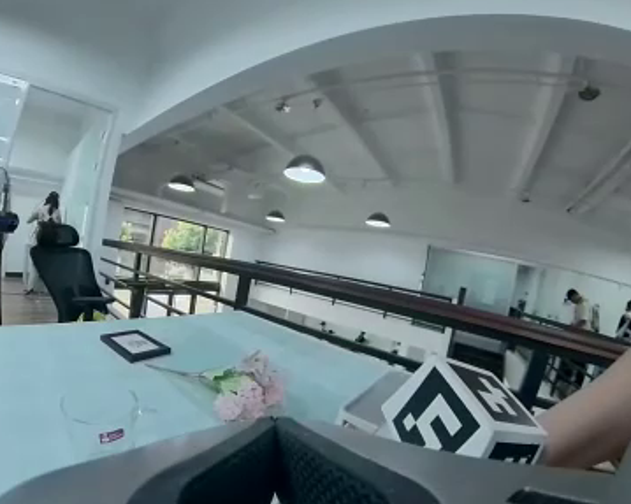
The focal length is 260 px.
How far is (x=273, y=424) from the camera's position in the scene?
9.1cm

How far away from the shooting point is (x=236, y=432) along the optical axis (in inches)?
3.20

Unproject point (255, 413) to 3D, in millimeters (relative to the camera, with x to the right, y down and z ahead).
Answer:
(-92, 265, 376)

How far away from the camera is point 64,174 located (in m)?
3.23

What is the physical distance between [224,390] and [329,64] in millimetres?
1794

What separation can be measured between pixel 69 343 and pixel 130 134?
2.94m

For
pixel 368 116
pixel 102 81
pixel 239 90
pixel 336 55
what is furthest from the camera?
pixel 368 116

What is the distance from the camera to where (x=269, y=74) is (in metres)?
1.64

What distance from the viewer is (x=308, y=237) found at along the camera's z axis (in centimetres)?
654.7

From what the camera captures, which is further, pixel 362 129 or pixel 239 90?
pixel 362 129

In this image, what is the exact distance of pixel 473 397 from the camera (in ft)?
0.40

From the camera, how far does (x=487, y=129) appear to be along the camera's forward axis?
3906mm

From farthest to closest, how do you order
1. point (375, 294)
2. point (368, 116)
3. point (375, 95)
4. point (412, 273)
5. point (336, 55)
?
1. point (412, 273)
2. point (368, 116)
3. point (375, 95)
4. point (336, 55)
5. point (375, 294)

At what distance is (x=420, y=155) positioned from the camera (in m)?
4.99

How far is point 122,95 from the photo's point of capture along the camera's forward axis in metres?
2.33

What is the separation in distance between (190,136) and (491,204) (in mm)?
6412

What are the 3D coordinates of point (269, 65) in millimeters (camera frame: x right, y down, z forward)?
(-251, -1214, 1564)

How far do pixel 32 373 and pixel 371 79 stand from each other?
13.609 ft

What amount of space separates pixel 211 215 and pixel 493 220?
6150 mm

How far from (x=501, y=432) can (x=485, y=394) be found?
0.04 metres

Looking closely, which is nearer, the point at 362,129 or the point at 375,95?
the point at 375,95

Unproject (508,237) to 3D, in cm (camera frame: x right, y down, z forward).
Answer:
(411.3, -40.7, 523.7)

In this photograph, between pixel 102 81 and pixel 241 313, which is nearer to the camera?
pixel 241 313
